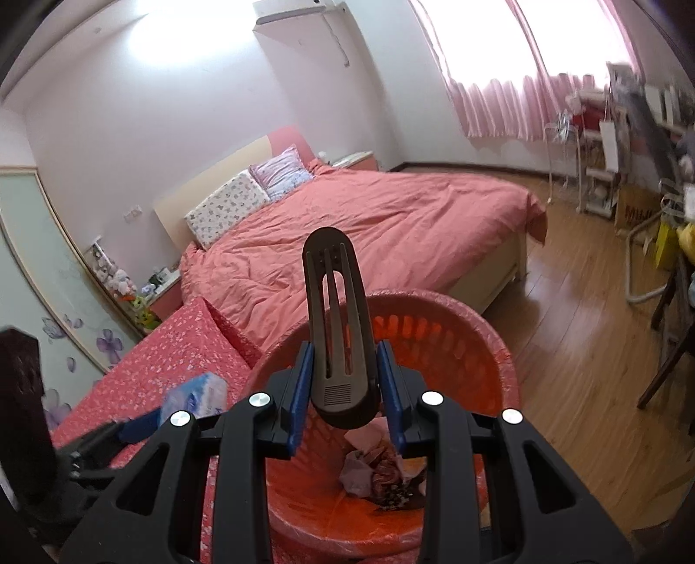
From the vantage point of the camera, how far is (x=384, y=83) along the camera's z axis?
228.4 cm

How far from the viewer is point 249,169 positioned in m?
2.011

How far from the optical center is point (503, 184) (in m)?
0.875

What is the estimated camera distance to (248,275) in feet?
3.714

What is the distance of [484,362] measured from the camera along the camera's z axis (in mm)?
202

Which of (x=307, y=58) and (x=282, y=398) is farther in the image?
(x=307, y=58)

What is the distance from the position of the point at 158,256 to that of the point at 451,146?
9.538 ft

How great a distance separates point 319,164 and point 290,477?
2366 mm

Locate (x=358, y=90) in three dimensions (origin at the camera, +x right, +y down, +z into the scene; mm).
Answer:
(108, -2072, 2345)

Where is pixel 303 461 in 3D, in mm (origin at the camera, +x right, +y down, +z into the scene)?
(-56, 222, 275)

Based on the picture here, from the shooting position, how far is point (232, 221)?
189.8 cm

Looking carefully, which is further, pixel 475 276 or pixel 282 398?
pixel 475 276

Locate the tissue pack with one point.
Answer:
(197, 393)

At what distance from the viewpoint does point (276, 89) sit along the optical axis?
195.5cm

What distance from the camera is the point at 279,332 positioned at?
2.276 feet

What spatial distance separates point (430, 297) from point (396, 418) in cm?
19.8

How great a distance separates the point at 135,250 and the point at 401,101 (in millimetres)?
2952

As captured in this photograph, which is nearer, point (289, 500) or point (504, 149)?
point (289, 500)
